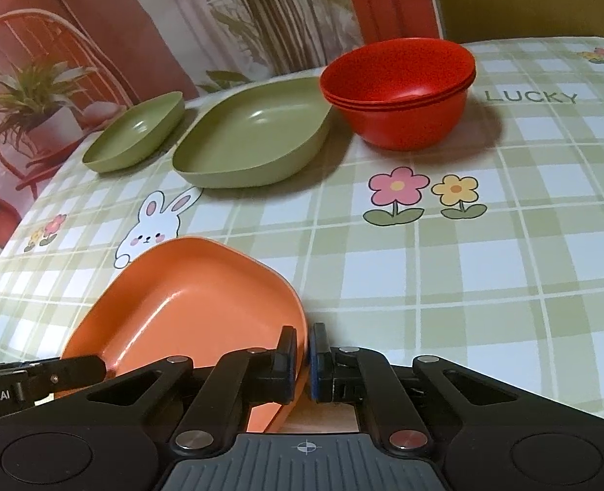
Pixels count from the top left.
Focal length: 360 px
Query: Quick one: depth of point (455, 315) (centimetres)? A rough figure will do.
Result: 17 cm.
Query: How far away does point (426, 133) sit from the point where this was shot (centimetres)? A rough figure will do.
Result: 23 cm.
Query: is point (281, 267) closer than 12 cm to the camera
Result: Nope.
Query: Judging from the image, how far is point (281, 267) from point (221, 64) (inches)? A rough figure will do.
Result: 17 in.
